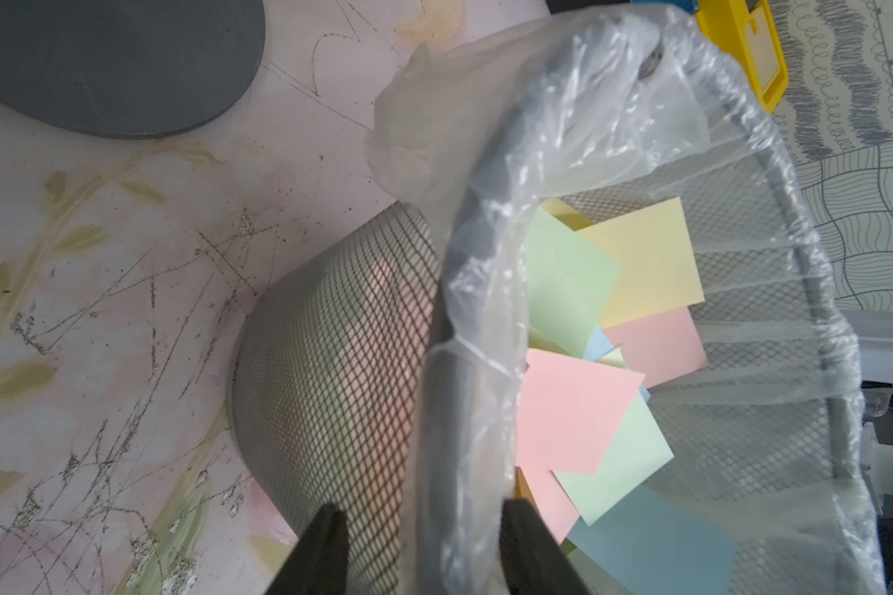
**How far do the fingertips need to slide left or right to match up with the sticky note @ (659, 548)?**
11.4 centimeters to the right

**How far do the fingertips need to slide left or right to match up with the pink note @ (659, 341)?**
12.4 centimeters to the right

**How far do the fingertips need to slide left or right to match up with the green note @ (570, 269)?**
6.5 centimeters to the right

**how far do the fingers have to go forward to get to the pink note @ (659, 341)**
12.8 centimeters

